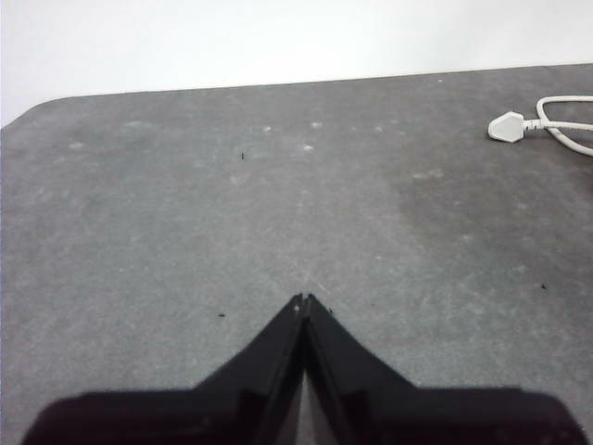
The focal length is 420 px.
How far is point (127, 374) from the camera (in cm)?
24.6
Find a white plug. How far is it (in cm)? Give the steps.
Position in the image: (507, 127)
Opposite edges: (506, 113), (506, 141)
Size in the image = 141 - 113 = 28 px
True size ≈ 3.1 cm
Distance = focal length × true size / size in the image = 420 × 3.1 / 28 = 46.5 cm
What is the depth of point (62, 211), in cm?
39.7
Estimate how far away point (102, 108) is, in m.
0.641
